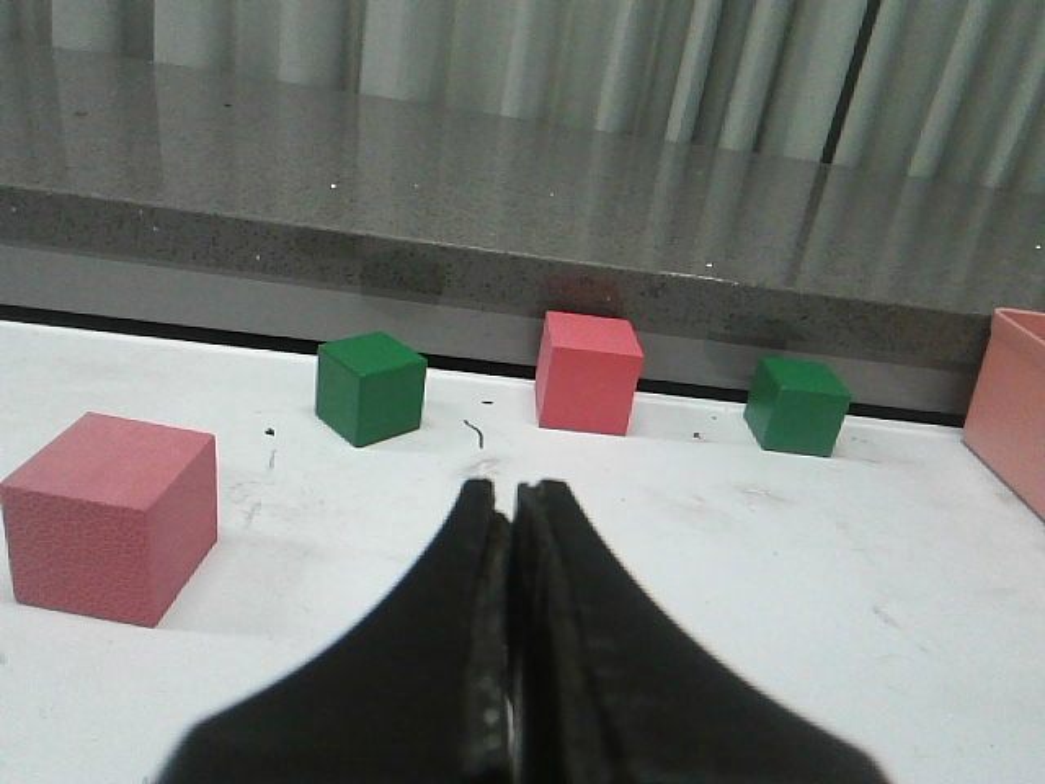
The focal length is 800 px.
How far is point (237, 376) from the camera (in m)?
0.53
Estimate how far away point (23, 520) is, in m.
0.31
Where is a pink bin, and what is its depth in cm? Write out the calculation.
Position in the image: (1006, 412)
Endpoints: (1004, 309), (1004, 479)
Size in the image = 479 − 309 = 170 px
Actual size ≈ 11.9 cm
Distance = focal length × actual size ÷ size in the image = 800 × 11.9 ÷ 170 = 56.0 cm
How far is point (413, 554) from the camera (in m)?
0.40
